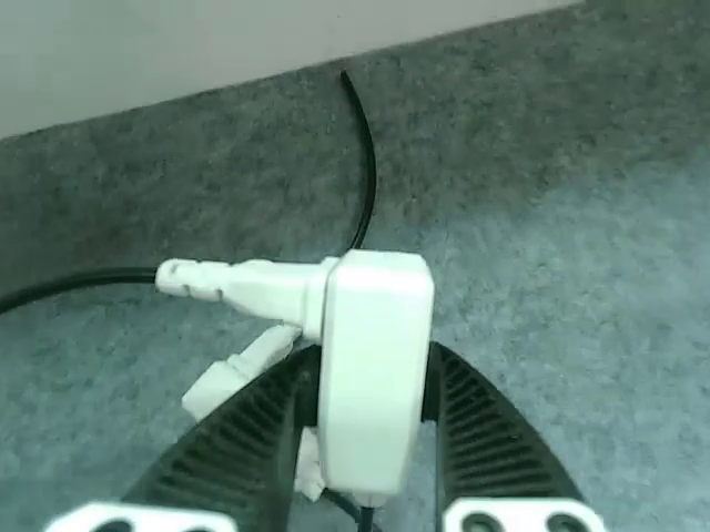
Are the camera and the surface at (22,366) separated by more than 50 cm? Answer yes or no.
No
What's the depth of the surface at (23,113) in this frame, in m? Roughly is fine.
0.26
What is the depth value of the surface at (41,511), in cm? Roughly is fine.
20
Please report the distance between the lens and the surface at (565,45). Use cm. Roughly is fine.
27
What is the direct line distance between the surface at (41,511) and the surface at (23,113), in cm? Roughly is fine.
19
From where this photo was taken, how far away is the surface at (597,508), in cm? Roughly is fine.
19
